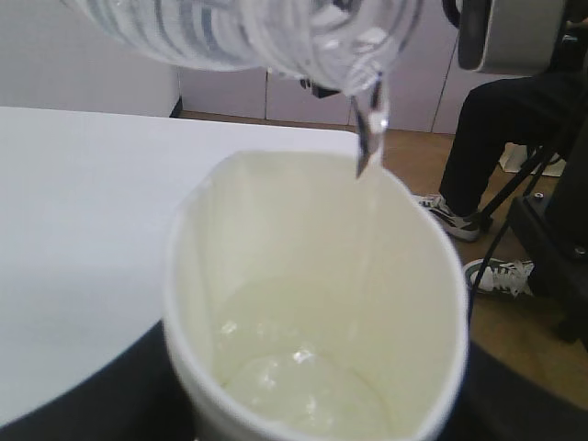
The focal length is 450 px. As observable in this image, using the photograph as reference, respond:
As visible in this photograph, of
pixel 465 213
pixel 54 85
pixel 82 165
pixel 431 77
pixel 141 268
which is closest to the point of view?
pixel 141 268

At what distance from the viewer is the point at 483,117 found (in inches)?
45.75

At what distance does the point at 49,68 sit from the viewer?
84.9 cm

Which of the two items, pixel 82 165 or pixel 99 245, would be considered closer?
pixel 99 245

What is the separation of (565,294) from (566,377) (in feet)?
3.30

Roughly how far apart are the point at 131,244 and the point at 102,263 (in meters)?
0.03

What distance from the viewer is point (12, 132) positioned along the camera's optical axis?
0.46m

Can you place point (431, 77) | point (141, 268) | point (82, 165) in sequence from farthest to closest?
point (431, 77)
point (82, 165)
point (141, 268)

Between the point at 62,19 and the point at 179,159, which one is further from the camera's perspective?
the point at 62,19

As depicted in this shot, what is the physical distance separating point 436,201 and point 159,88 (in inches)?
39.88

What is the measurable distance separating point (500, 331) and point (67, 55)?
120.4 centimetres

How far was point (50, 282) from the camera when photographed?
30.2cm

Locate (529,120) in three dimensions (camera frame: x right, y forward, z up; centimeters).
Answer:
(57.6, 111.5, 20.7)

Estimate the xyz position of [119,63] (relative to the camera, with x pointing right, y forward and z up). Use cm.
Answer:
(-45.5, 118.9, 37.0)

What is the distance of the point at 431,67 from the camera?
188.2cm

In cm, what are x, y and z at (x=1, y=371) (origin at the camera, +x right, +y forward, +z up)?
(-15.9, 24.8, -9.0)

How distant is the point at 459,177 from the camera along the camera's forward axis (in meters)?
1.31

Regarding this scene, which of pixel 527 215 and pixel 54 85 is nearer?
pixel 527 215

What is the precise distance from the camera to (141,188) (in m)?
0.40

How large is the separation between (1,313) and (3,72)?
0.59 meters

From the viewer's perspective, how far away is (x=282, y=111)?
192.9 centimetres

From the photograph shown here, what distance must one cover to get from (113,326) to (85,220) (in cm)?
11.4

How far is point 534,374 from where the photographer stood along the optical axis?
42.96 inches
